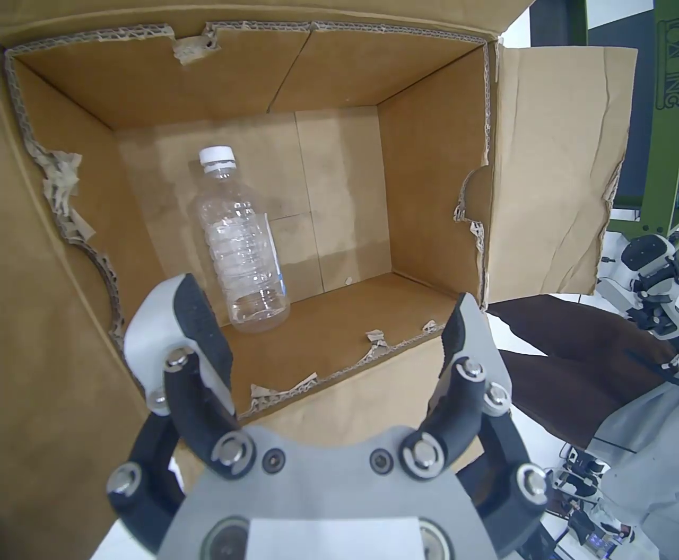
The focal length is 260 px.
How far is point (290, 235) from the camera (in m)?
0.318
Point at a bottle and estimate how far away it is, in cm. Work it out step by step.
Position in the image: (234, 222)
Edge pixels: (212, 146), (267, 329)
Size in pixels = √((267 - 212)² + (329 - 146)²) = 191 px
Real size ≈ 18.4 cm
Depth = focal length × real size / size in pixels = 260 × 18.4 / 191 = 25.0 cm
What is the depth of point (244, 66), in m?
0.160
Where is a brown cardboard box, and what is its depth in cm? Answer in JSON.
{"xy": [420, 162], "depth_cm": 28.0}
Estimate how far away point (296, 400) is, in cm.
19.3
